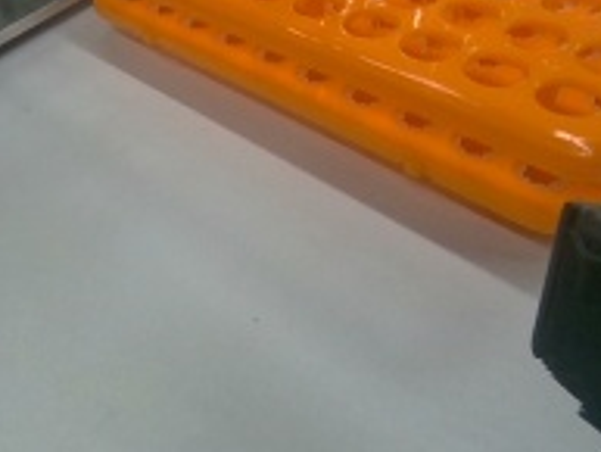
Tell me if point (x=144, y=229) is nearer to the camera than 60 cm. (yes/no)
Yes

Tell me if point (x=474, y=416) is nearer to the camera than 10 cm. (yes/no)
No

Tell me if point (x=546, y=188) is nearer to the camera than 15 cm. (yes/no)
No

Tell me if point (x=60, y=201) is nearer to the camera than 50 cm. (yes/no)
Yes

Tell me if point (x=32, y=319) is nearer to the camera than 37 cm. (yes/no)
Yes

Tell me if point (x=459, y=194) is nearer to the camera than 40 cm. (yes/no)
Yes

